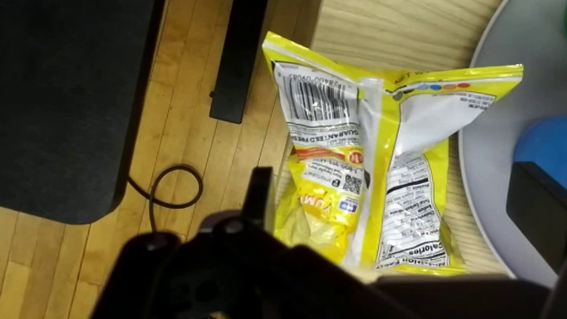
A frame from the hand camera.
Please report the distance between the lens and the yellow snack bag at [381, 161].

Approximately 21.2 cm.

How much distance separates the camera from the spot at [162, 8]?

The spot at [162, 8] sits about 22.6 cm away.

Straight-line distance, the gray plate at [488, 161] to the yellow snack bag at [381, 161]?

I get 10.0 cm.

I need to know: is the gray plate at [488, 161] over 60 cm from the camera?

No

Is the spot at [443, 237] more distant from the camera than 60 cm?

No

If I'm looking through this camera, how far away is the spot at [416, 168]?

It's 23.0 cm away.

how far away is the spot at [443, 237] from the spot at [213, 95]

Around 79.3 cm.

The spot at [162, 8] from the spot at [253, 105], distance?

Straight line: 79.4 cm.

